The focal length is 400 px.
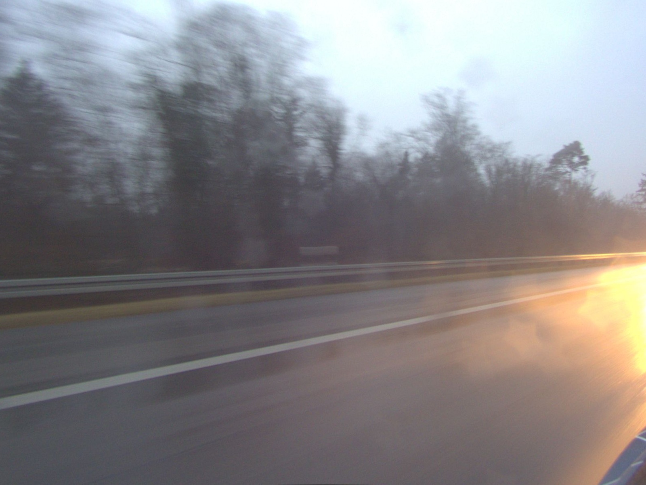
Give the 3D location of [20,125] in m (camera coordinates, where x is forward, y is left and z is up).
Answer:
(12.32, 9.25, 3.44)

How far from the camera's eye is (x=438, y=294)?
11.2 metres

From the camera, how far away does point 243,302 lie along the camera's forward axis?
9558 mm

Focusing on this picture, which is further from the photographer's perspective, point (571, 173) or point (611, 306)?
point (571, 173)

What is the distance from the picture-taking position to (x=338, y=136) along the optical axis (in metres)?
2.40

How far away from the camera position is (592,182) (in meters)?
75.1

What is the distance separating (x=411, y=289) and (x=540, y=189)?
50.7m

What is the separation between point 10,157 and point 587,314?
16994 millimetres

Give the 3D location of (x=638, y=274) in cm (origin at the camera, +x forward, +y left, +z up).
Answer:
(1817, -1442, -141)

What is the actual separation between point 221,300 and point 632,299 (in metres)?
10.6

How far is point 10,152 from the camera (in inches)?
525

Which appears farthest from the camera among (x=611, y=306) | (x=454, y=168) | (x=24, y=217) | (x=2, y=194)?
(x=454, y=168)

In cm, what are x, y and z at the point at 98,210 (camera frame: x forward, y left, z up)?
(1376, 766, 106)

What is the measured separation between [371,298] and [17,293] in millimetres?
7361

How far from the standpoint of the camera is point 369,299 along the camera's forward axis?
1020 cm

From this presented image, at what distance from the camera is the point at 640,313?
27.0ft

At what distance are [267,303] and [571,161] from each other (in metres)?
78.4

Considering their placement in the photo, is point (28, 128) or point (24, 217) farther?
point (28, 128)

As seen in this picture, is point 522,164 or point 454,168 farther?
point 522,164

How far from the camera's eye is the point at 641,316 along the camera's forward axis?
799cm

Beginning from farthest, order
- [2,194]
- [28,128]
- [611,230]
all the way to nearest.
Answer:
[611,230]
[28,128]
[2,194]

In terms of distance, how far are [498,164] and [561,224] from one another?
21.7 metres

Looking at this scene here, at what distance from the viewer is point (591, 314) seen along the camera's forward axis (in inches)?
323
